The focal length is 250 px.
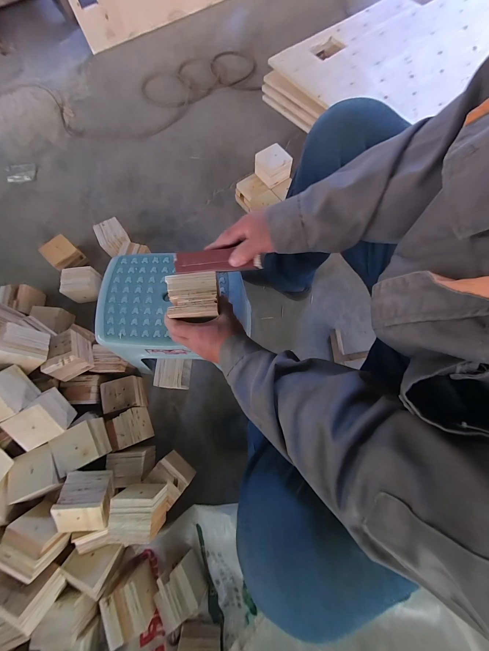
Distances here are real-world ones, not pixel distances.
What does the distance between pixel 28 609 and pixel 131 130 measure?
5.354 feet

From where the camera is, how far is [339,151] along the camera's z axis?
15.73 inches

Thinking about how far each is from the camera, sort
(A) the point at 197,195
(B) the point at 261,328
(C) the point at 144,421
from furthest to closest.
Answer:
(A) the point at 197,195, (B) the point at 261,328, (C) the point at 144,421

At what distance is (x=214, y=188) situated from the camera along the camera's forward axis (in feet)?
3.39

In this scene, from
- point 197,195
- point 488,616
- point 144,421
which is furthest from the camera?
point 197,195

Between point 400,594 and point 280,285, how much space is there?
63.4 cm

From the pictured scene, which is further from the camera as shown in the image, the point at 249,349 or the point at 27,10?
the point at 27,10

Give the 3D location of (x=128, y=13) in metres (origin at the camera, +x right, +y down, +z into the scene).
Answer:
(-0.605, -1.621, 1.285)

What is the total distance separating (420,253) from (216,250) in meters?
0.28

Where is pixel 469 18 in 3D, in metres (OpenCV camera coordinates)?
(0.900, -1.230, 0.988)

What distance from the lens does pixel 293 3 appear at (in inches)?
56.12

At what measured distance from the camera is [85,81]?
120.4 centimetres

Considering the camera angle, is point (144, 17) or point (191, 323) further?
point (144, 17)

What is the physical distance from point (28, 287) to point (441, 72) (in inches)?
64.50

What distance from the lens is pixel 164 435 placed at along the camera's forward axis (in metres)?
0.77

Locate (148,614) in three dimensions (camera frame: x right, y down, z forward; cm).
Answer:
(-23.3, 70.4, 60.1)

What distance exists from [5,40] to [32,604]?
7.746 feet

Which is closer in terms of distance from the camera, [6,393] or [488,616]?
[488,616]

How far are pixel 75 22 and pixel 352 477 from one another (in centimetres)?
247.2

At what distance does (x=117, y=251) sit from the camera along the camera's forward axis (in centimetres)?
84.6

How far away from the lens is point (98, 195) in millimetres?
1018

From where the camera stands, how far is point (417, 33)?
3.194 ft

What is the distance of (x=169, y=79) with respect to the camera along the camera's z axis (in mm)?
1199
